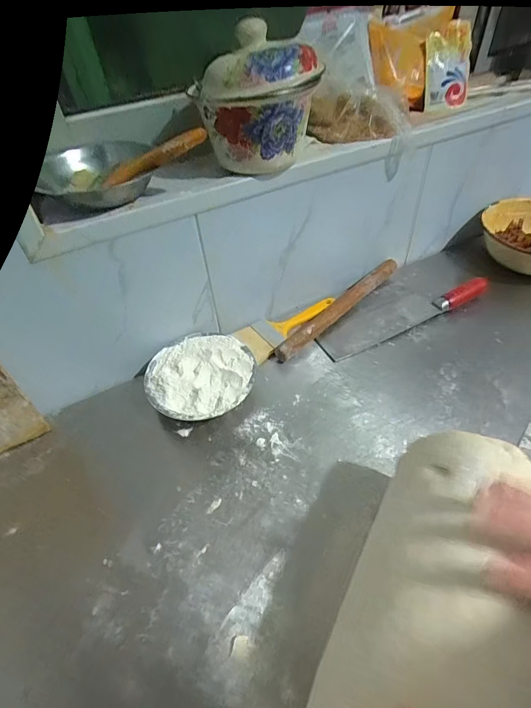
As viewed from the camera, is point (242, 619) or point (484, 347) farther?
point (484, 347)

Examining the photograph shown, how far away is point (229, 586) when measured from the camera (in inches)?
15.51

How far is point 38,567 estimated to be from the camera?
418 millimetres

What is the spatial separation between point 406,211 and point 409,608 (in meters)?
0.66

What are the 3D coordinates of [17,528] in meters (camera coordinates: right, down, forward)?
(-0.289, 0.204, 0.447)

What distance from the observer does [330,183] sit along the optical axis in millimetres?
570

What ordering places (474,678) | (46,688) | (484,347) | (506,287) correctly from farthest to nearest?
(506,287) → (484,347) → (46,688) → (474,678)

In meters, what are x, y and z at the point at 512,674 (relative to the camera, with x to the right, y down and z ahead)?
(0.145, 0.189, 0.226)

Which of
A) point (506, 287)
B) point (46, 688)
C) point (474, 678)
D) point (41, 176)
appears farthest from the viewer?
point (506, 287)

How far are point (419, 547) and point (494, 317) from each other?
473mm

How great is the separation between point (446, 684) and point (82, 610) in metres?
0.34

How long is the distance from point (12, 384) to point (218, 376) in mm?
253

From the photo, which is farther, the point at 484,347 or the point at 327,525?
the point at 484,347

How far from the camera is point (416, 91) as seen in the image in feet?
1.89

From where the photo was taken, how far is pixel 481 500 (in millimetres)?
289

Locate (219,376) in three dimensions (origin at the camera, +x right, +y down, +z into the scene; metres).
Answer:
(-0.065, 0.032, 0.543)

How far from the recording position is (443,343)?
0.60 m

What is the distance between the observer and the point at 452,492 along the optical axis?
0.31 m

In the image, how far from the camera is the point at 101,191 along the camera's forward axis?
1.355 feet

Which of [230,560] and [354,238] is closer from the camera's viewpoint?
[230,560]

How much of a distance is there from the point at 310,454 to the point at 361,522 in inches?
3.91

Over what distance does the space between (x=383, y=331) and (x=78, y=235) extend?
1.471ft

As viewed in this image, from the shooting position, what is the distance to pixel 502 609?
24.0 cm
